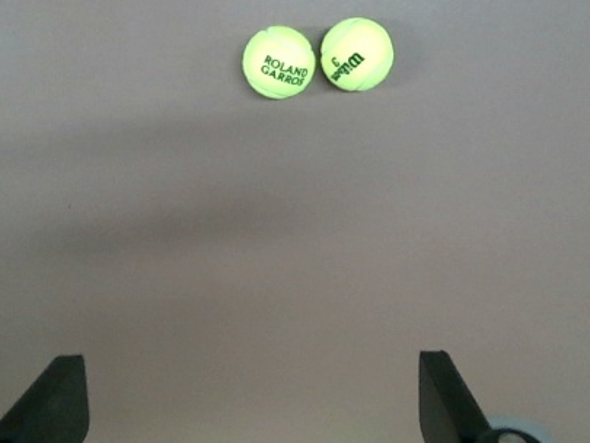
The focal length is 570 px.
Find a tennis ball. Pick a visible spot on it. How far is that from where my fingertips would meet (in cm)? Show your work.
Where the fingertips would meet: at (253, 362), depth ≈ 16.4 cm
Tennis ball: at (356, 48), depth ≈ 50.0 cm
Ahead = object depth - fingertip depth = 50.0 - 16.4 = 33.6 cm
Right of the fingertips ≈ 6.9 cm
Down from the fingertips ≈ -15.5 cm
Total distance = sqrt(ahead^2 + right^2 + down^2) = sqrt(33.6^2 + 6.9^2 + (-15.5)^2) = 37.6 cm
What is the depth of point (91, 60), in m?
0.564
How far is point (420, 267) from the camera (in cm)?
61.2
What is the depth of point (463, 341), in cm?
63.1
